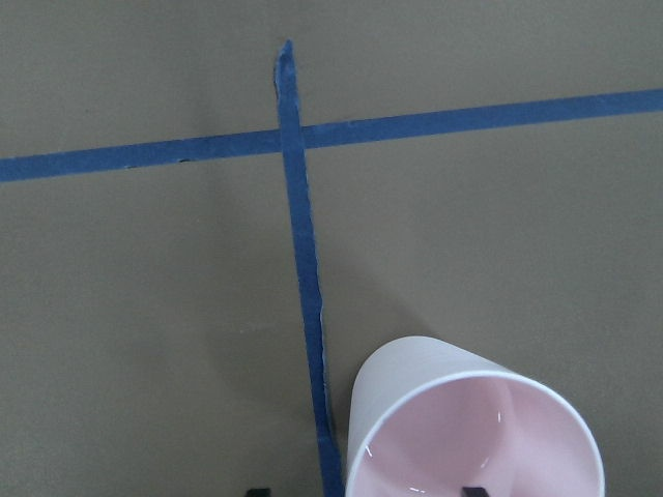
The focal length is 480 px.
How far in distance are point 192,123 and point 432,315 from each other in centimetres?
13.8

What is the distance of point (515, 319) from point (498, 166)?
2.82 inches

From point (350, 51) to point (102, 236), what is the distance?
13.7 centimetres

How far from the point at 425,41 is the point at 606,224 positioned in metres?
0.12

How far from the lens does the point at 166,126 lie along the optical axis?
21.1 cm

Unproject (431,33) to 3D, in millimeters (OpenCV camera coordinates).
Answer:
(44, -97, 214)

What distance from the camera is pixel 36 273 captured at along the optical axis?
0.702ft

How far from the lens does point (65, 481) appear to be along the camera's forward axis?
221mm

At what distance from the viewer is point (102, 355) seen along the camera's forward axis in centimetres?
21.8

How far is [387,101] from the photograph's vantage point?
215 millimetres

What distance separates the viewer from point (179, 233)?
215 millimetres

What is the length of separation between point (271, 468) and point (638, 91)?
0.24 meters

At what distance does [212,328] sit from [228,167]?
0.07 m

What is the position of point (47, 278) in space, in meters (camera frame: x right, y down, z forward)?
(-0.127, 0.012, 0.214)

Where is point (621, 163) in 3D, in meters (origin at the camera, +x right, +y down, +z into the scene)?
(0.133, -0.041, 0.222)

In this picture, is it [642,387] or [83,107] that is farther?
[642,387]

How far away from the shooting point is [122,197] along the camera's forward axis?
0.698 ft

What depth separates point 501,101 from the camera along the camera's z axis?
0.22m

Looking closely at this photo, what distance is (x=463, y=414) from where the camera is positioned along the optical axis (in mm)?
222
